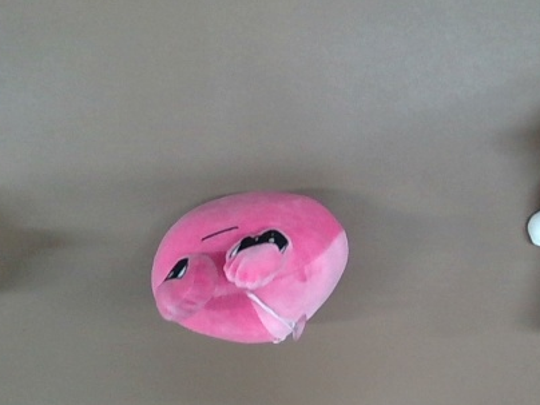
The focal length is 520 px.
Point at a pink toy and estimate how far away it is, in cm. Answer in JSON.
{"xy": [250, 262], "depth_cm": 38.6}
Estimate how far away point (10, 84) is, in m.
0.534
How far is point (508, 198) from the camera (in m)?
0.567
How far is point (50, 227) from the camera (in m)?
0.574
